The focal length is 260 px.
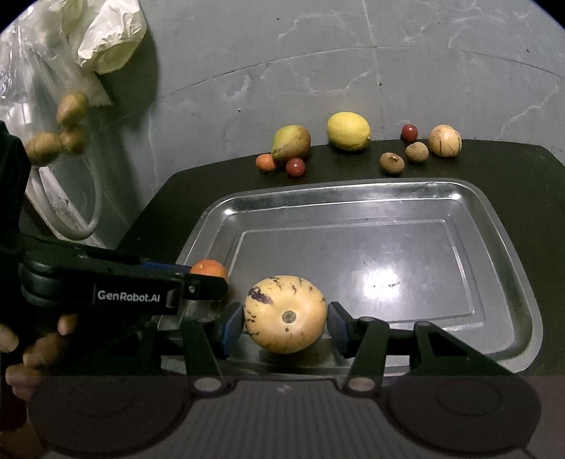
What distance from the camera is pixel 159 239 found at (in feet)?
0.947

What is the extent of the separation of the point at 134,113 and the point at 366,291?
45.4 centimetres

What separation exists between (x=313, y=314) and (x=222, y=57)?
1.169ft

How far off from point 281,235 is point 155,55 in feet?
1.133

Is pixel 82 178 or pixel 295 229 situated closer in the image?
pixel 295 229

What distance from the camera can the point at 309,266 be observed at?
8.47 inches

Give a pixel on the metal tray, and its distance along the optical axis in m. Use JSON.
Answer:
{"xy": [509, 247], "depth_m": 0.160}

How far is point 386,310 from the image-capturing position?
0.558 ft

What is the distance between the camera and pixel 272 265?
0.224 m

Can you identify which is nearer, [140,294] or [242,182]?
[140,294]

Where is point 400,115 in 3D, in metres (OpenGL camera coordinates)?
(0.164, 0.182, -0.321)

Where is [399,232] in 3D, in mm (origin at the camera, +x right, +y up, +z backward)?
(100, 7, -219)

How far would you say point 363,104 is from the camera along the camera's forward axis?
12.59 inches

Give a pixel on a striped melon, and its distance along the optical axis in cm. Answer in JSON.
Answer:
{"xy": [285, 314], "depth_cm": 11.9}

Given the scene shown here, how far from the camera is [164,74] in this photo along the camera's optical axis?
31.2 cm

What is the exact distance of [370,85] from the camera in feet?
0.981

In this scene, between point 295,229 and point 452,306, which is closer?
point 452,306

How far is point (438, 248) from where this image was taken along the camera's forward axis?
196 millimetres

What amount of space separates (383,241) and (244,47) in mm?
308
